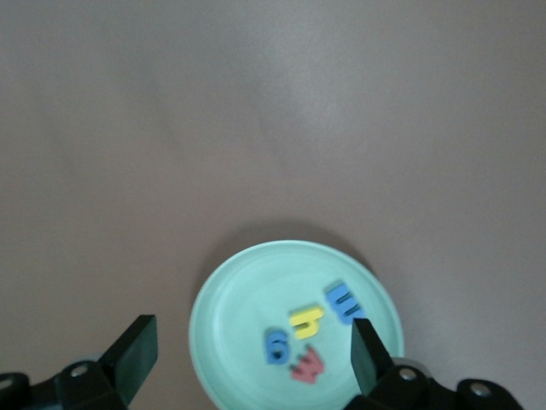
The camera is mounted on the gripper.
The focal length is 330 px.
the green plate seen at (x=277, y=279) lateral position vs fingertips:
right 1.2 cm
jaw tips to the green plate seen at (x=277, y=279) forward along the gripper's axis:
16.1 cm
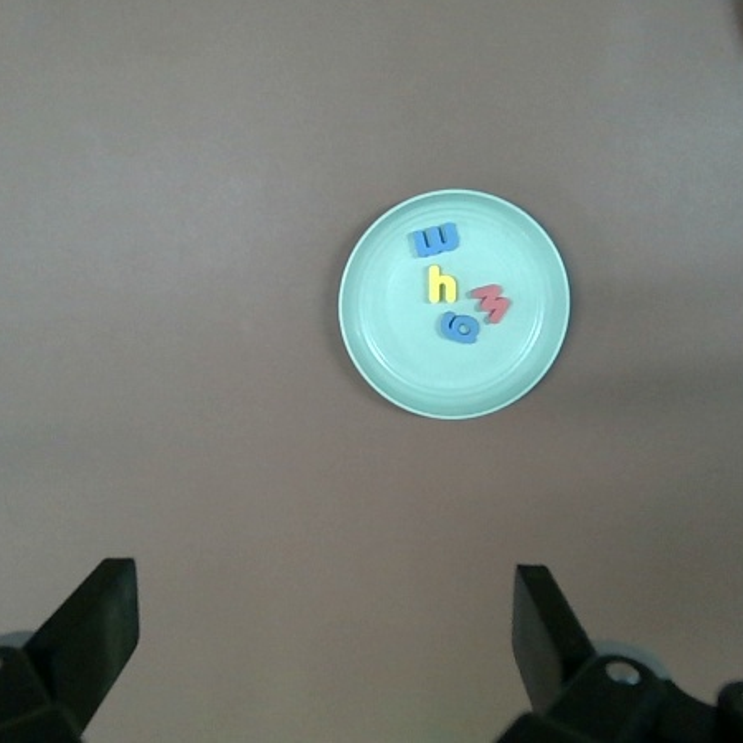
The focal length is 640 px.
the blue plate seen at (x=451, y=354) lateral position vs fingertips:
right 8.7 cm
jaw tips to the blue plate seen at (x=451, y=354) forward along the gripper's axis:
42.3 cm
